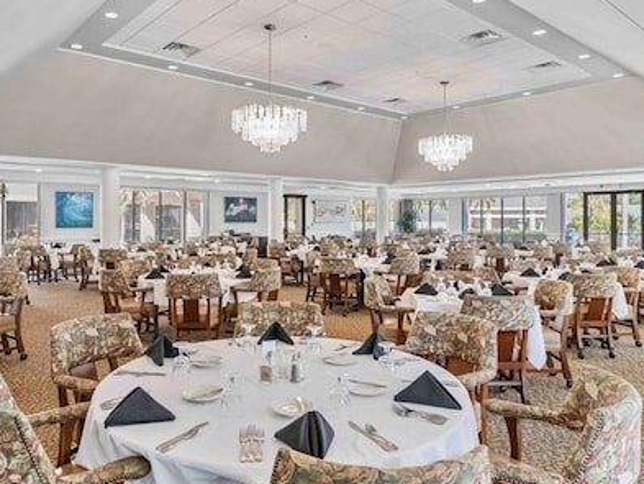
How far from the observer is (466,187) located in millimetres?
21016

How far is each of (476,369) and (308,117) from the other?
10552mm

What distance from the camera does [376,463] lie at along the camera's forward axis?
1798mm

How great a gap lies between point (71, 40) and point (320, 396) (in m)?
7.66

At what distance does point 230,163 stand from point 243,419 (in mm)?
11864

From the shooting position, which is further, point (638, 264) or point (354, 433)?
point (638, 264)

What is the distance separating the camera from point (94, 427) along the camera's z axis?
2.05 metres

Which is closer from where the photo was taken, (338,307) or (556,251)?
(338,307)

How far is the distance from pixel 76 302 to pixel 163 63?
487cm

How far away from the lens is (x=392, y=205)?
2639cm

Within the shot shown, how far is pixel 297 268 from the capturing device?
43.2 feet

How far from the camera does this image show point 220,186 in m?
20.6

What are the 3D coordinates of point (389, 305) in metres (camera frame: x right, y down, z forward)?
(0.65, 0.63, 5.49)

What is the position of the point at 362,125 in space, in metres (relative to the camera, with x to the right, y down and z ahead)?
(1.02, -3.02, 14.41)

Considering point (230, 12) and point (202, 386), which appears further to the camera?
point (230, 12)

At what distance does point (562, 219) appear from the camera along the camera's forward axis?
71.9ft

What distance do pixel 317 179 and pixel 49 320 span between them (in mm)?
9570

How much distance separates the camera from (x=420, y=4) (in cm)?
702

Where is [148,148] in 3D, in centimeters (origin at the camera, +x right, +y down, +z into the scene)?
(-381, -204, 1166)

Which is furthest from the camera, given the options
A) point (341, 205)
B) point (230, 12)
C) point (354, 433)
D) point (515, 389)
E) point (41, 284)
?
point (341, 205)

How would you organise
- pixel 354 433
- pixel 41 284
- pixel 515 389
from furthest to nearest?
pixel 41 284 → pixel 515 389 → pixel 354 433

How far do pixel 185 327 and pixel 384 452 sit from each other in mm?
4607

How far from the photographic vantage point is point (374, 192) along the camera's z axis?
75.2ft
